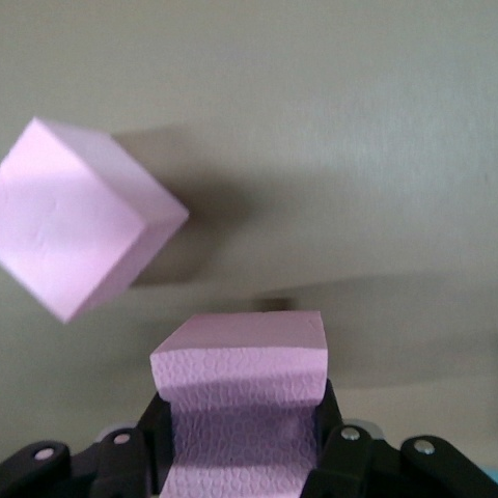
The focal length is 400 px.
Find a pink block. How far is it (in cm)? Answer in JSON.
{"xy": [68, 215], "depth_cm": 17.3}
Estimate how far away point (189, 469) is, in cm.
13.6
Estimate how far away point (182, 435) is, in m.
0.136
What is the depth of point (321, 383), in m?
0.134
